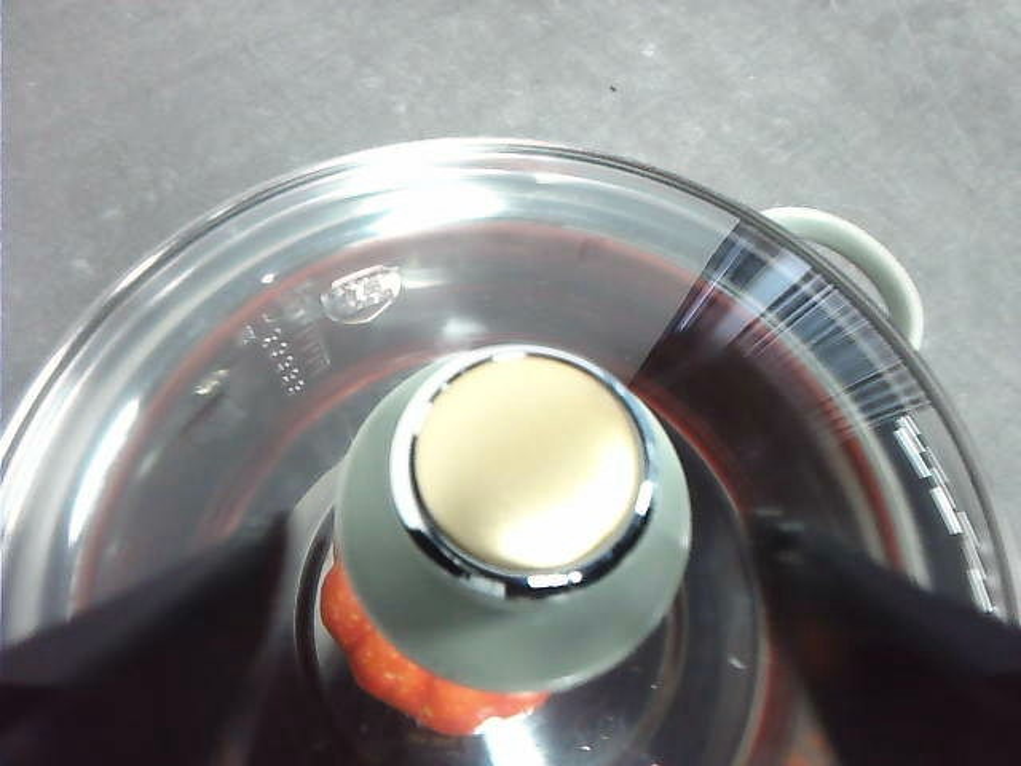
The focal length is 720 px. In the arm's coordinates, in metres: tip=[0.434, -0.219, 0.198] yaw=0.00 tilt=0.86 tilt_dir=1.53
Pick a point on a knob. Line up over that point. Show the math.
Knob: at (527, 511)
Where the gripper would land: (521, 530)
Gap right in the picture ≈ 0.000 m
Gap up in the picture ≈ -0.001 m
Picture right, in the arm's axes = (cos(yaw), sin(yaw)) = (cos(0.00), sin(0.00)) = (1.000, 0.000)
Picture up, in the arm's axes = (-sin(yaw), cos(yaw)) = (0.000, 1.000)
Move = gap right * picture right + gap up * picture up = 0.000 * (1.000, 0.000) + (-0.001) * (0.000, 1.000) = (0.000, -0.001) m
Target = tip + move = (0.434, -0.219) + (0.000, -0.001) = (0.434, -0.220) m
Length of the move = sqrt(0.000^2 + (-0.001)^2) = 0.001 m
Lined up already (within 0.02 m)? 0.001 < 0.02, so yes
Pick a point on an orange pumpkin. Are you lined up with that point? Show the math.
Orange pumpkin: at (407, 683)
Where the gripper would land: (521, 530)
Gap right in the picture ≈ -0.012 m
Gap up in the picture ≈ -0.034 m
Picture right, in the arm's axes = (cos(yaw), sin(yaw)) = (cos(0.00), sin(0.00)) = (1.000, 0.000)
Picture up, in the arm's axes = (-sin(yaw), cos(yaw)) = (0.000, 1.000)
Move = gap right * picture right + gap up * picture up = -0.012 * (1.000, 0.000) + (-0.034) * (0.000, 1.000) = (-0.012, -0.034) m
Target = tip + move = (0.434, -0.219) + (-0.012, -0.034) = (0.422, -0.253) m
Length of the move = sqrt((-0.012)^2 + (-0.034)^2) = 0.036 m
Lined up (within 0.02 m)? 0.036 >= 0.02, so no
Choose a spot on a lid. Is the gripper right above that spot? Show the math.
Lid: at (241, 351)
Where the gripper would land: (521, 530)
Gap right in the picture ≈ -0.076 m
Gap up in the picture ≈ 0.065 m
Picture right, in the arm's axes = (cos(yaw), sin(yaw)) = (cos(0.00), sin(0.00)) = (1.000, 0.000)
Picture up, in the arm's axes = (-sin(yaw), cos(yaw)) = (0.000, 1.000)
Move = gap right * picture right + gap up * picture up = -0.076 * (1.000, 0.000) + 0.065 * (0.000, 1.000) = (-0.076, 0.065) m
Target = tip + move = (0.434, -0.219) + (-0.076, 0.065) = (0.358, -0.154) m
Length of the move = sqrt((-0.076)^2 + 0.065^2) = 0.100 m
Lined up (within 0.02 m)? 0.100 >= 0.02, so no
